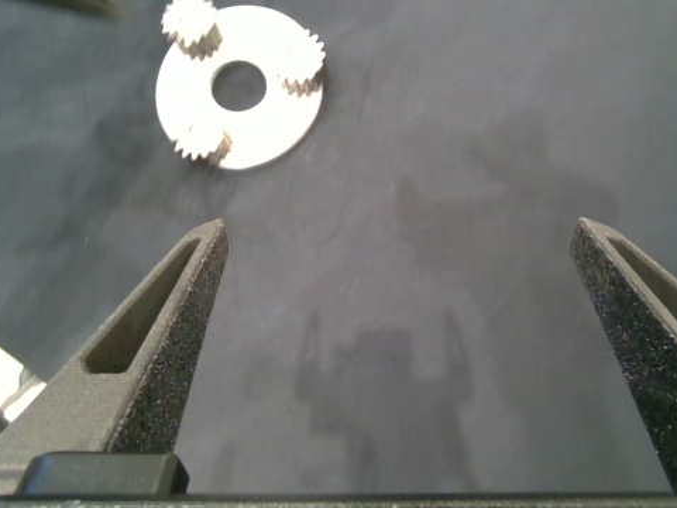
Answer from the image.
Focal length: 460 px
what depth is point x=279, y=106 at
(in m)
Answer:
0.374 m
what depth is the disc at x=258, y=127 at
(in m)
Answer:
0.373 m
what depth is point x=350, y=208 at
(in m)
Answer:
0.364 m
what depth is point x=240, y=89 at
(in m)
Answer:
0.386 m
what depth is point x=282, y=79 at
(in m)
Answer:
0.371 m
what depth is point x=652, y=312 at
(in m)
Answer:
0.087 m
